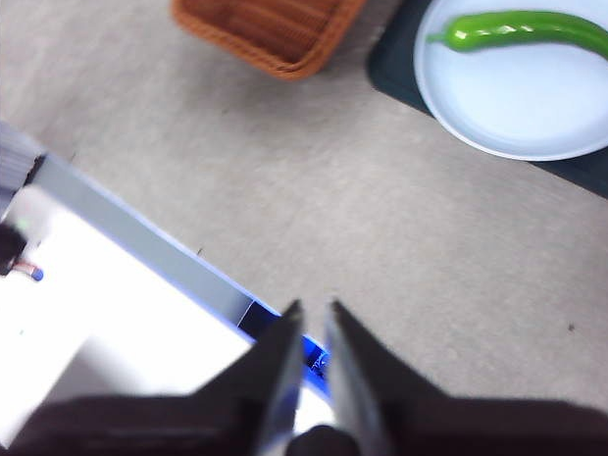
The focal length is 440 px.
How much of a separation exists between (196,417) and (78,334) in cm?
49.8

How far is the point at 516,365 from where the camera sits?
35.4cm

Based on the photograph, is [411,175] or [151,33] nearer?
[411,175]

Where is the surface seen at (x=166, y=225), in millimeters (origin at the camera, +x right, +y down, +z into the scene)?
(-151, -3, 489)

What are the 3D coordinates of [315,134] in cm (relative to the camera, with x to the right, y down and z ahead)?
(1.2, -9.6, 45.3)

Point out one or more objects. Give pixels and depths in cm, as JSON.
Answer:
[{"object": "plate", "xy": [524, 109], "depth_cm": 38.3}, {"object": "white stand", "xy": [112, 285], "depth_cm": 49.4}]

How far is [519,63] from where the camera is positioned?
39.1 cm

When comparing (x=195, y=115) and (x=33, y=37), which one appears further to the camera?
(x=33, y=37)

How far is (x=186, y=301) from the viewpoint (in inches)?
18.25

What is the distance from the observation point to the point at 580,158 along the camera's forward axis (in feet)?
1.189

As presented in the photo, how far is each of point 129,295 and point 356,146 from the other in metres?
0.289

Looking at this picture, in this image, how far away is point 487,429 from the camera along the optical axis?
0.053 meters

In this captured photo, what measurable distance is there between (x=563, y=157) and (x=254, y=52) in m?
0.288

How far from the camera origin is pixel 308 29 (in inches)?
18.43

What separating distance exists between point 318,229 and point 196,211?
0.460 ft

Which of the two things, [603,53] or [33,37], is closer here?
[603,53]

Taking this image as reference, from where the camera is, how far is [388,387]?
8.2cm

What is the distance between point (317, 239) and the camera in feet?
1.412
